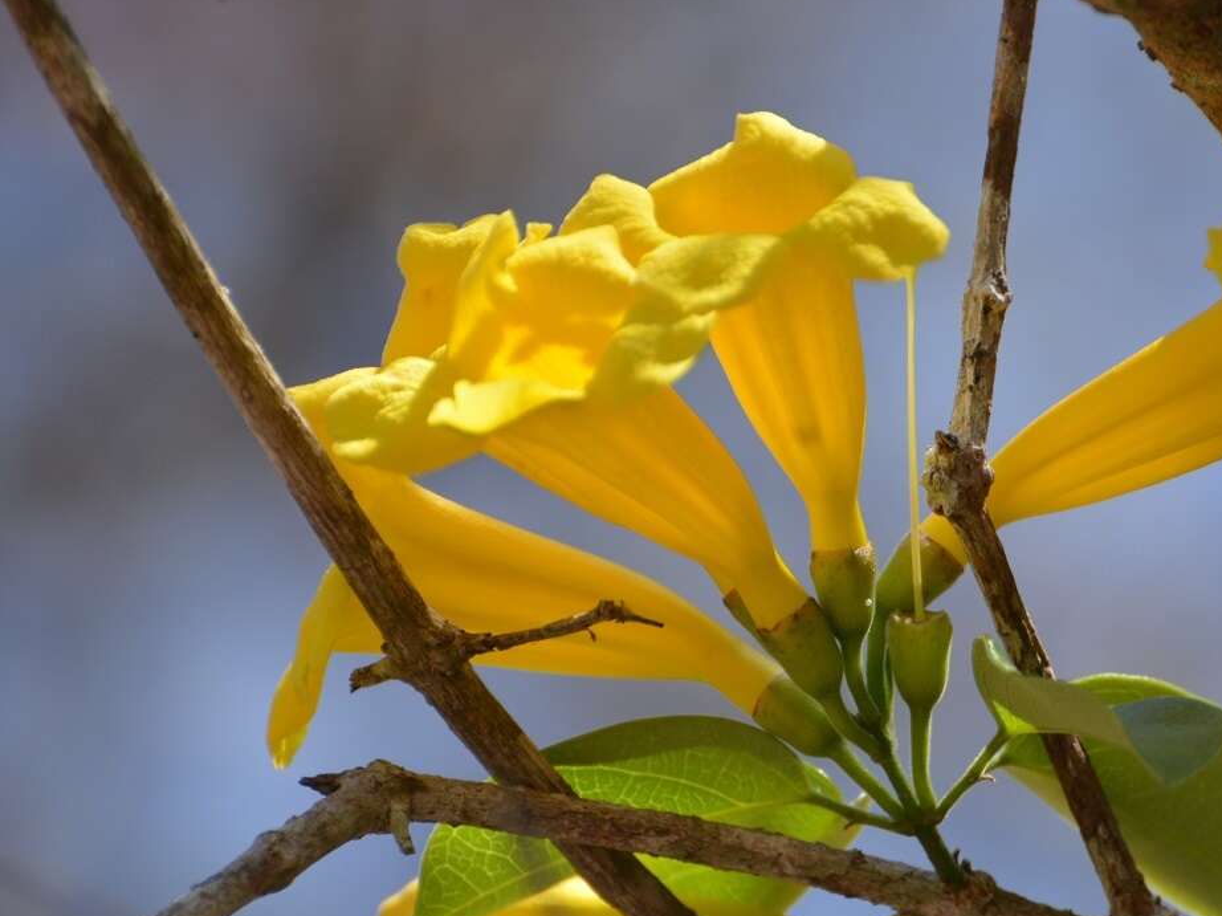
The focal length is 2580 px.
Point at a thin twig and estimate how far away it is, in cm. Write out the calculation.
Location: (513, 640)
Edge pixels: (349, 680), (663, 622)
Size in pixels = sqrt((663 - 349)^2 + (680 - 622)^2) = 319 px
True size: about 3.1 cm
Distance from the camera = focal length * true size / size in pixels = 2580 * 3.1 / 319 = 25.1 cm
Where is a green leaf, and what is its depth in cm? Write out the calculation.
Location: (639, 781)
Edge pixels: (420, 878), (814, 768)
Size in pixels = sqrt((814 - 420)^2 + (878 - 768)^2) = 409 px
True size: about 4.3 cm
Distance from the camera = focal length * true size / size in pixels = 2580 * 4.3 / 409 = 27.1 cm
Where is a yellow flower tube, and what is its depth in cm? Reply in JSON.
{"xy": [1205, 402], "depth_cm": 26.7}
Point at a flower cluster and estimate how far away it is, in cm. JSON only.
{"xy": [671, 481], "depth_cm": 26.9}
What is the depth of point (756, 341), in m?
0.263
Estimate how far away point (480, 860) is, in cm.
27.0
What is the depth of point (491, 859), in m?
0.270
